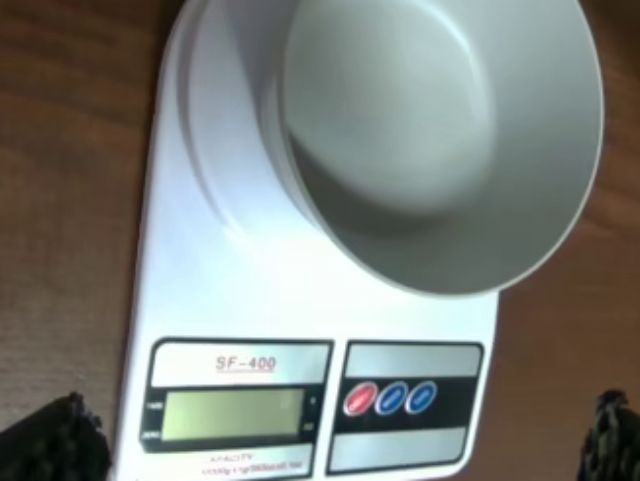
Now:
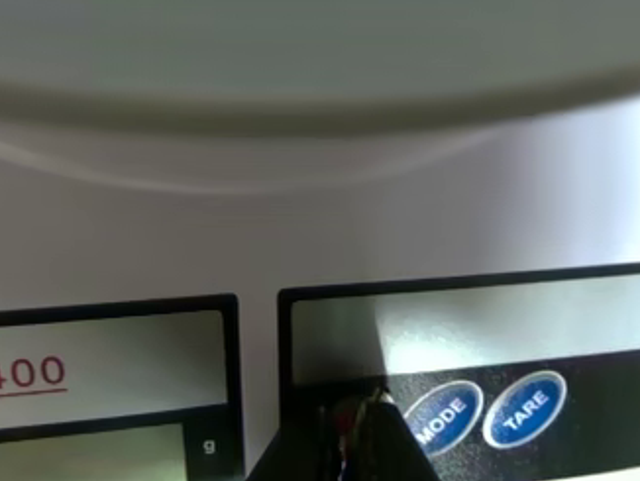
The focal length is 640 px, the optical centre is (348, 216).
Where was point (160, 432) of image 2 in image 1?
[296, 393]
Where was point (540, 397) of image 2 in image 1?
[427, 392]
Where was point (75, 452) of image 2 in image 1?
[269, 397]
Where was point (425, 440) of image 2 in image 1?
[385, 406]
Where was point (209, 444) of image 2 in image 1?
[312, 399]
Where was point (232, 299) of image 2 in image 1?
[333, 341]
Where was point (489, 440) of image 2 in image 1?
[407, 409]
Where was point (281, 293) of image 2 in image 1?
[348, 341]
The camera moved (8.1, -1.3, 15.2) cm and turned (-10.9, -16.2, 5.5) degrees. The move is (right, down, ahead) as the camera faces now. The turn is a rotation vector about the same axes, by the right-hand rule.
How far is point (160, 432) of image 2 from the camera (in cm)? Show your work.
Match in image 1: (296, 393)
Lens distortion: small
Without the rotation = (296, 393) rotated by (10.9, 16.2, -5.5) degrees = (489, 264)
Shift in x = 489 − 160 = 329 px
Pixels from centre = 489 − 348 = 141 px
Depth = (focal length × move right − pixels from centre × move ahead) / shift = (640 × 8.1 − 141 × 15.2) / 329 = (5184 − 2143.2) / 329 = 3040.8 / 329 = 9.2 cm
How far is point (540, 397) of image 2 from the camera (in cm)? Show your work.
Match in image 1: (427, 392)
Lens distortion: small
Without the rotation = (427, 392) rotated by (10.9, 16.2, -5.5) degrees = (629, 257)
Shift in y = 257 − 397 = -140 px
Pixels from centre = 257 − 216 = 41 px
Depth = (focal length × move down − pixels from centre × move ahead) / shift = (640 × (-1.3) − 41 × 15.2) / (-140) = (-832 − 623.2) / (-140) = -1455.2 / (-140) = 10.4 cm
